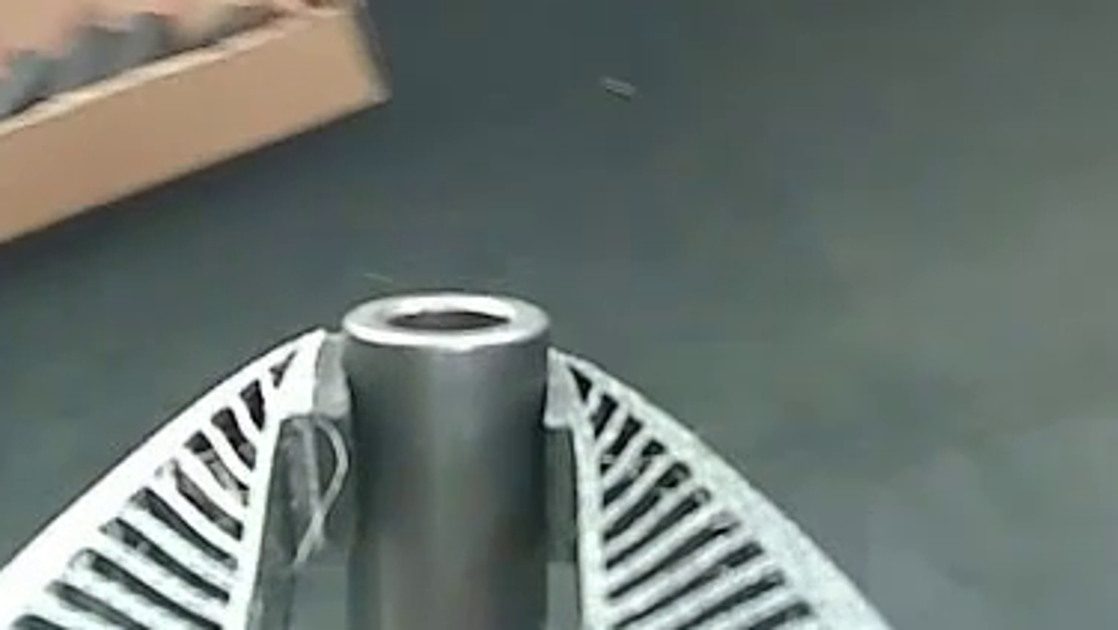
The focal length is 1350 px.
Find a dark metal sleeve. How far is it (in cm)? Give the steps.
Pixel: (444, 509)
Edges: (361, 511), (548, 511)
Size in pixels = 548 - 361 = 187 px
Actual size ≈ 1.8 cm
Distance = focal length · actual size / size in pixels = 1350 · 1.8 / 187 = 13.0 cm
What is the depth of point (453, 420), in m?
0.12
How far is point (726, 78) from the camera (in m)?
0.39
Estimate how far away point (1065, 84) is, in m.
0.35
